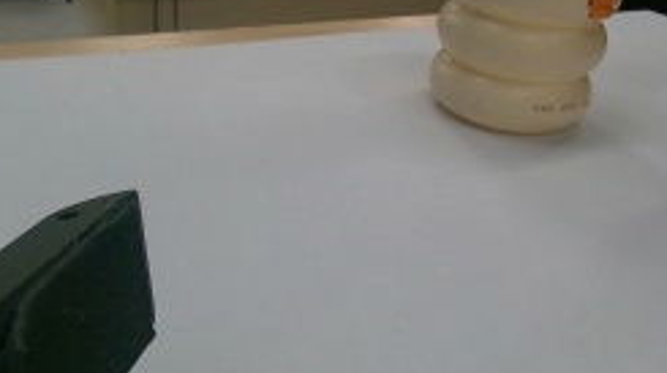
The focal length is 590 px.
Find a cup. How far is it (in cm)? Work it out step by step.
Position in the image: (524, 39)
Edge pixels: (440, 25), (604, 47)
Apparent span = √((604 − 440)² + (47 − 25)²) = 165 px
Physical span ≈ 9.5 cm
Depth = focal length × physical span / apparent span = 590 × 9.5 / 165 = 34.0 cm
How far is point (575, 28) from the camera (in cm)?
32.3
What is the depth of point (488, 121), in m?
0.35
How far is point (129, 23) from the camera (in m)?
1.50
